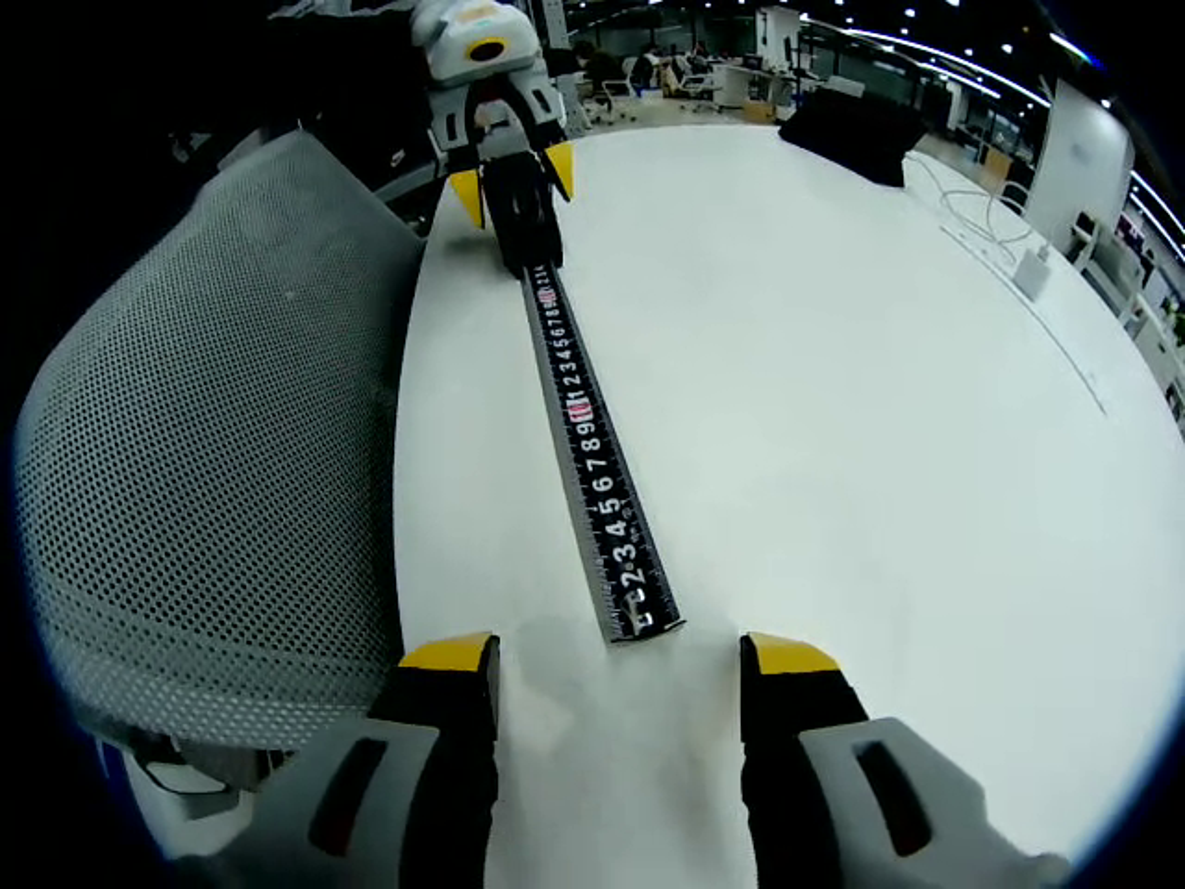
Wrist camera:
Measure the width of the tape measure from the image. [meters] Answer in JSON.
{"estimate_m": 0.026}
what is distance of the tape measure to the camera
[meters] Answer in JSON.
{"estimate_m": 0.138}
